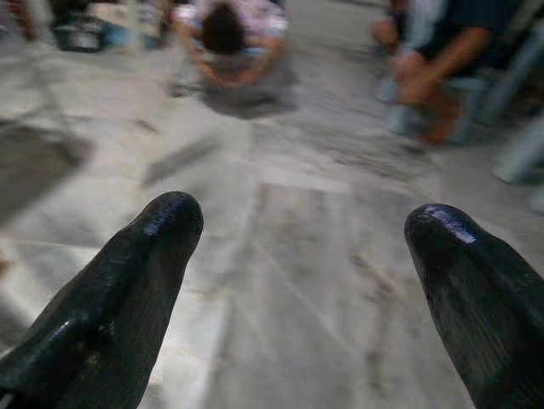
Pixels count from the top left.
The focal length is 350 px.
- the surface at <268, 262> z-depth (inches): 36.2
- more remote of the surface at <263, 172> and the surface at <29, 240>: surface at <263, 172>
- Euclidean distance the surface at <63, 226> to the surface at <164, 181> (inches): 11.7
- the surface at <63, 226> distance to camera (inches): 35.8
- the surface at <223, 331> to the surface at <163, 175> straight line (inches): 20.6
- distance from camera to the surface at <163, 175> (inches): 42.2
